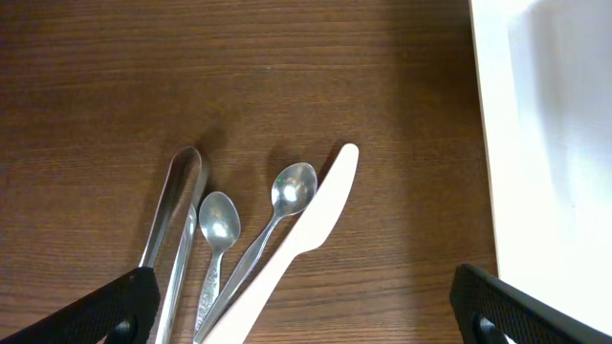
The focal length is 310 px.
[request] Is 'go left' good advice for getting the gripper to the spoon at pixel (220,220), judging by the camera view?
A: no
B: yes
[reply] B
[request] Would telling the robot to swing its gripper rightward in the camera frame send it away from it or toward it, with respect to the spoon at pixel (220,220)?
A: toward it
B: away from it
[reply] B
